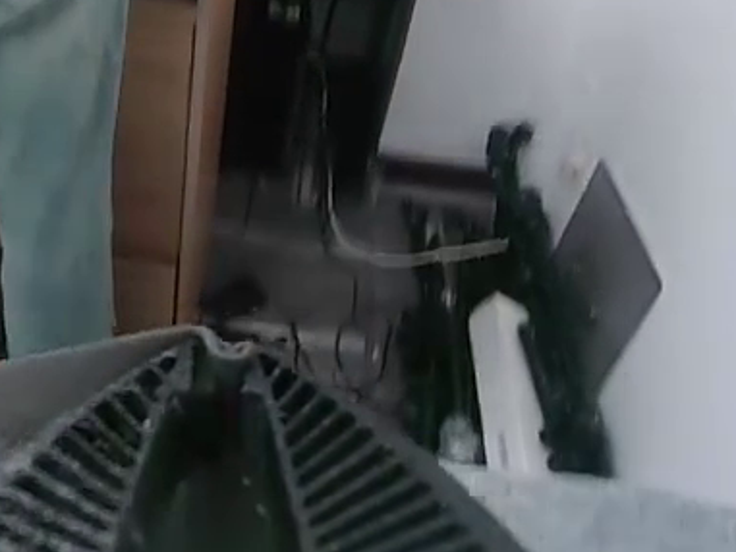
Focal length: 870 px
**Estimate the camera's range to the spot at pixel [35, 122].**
Somewhere near 87.7 centimetres.

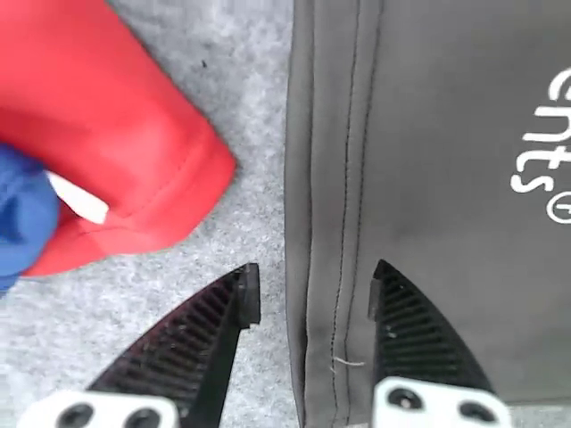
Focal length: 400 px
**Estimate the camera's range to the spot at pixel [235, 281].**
Somewhere near 12.0 centimetres.

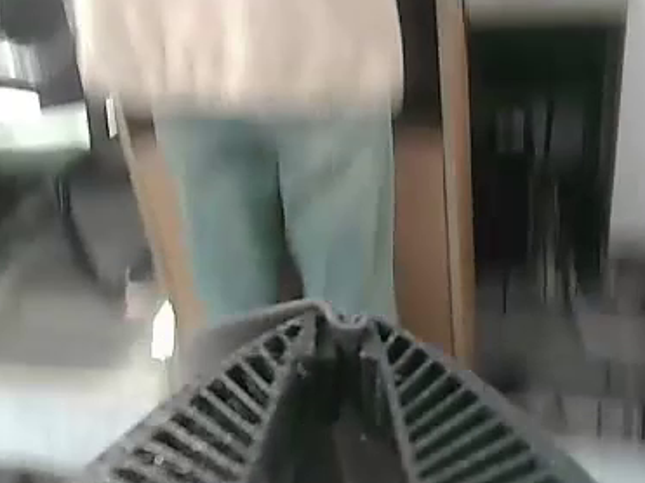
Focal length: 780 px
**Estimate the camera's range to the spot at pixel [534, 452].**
Somewhere near 9.4 centimetres.

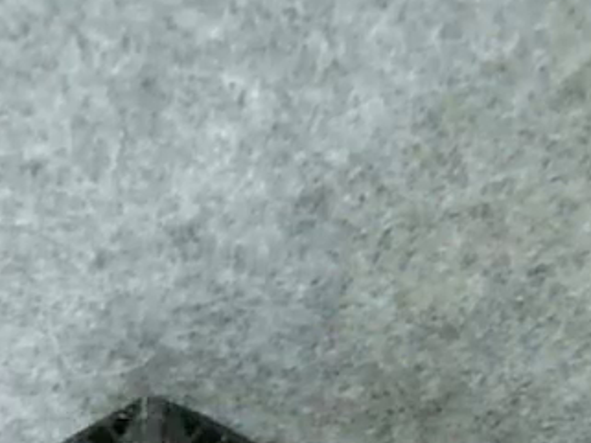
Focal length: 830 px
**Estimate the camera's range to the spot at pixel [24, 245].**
Somewhere near 14.1 centimetres.

